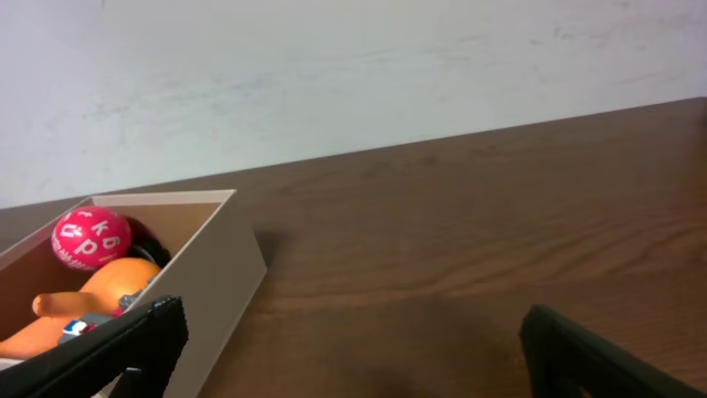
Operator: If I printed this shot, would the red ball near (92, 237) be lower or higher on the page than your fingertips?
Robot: higher
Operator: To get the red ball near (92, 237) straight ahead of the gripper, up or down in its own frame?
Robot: down
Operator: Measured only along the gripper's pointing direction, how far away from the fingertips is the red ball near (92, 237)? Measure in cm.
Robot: 21.7
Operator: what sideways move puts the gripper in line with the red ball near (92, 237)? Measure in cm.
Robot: left: 24.6
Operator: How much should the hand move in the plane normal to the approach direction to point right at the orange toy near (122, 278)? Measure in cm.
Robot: left: 20.8, down: 12.9
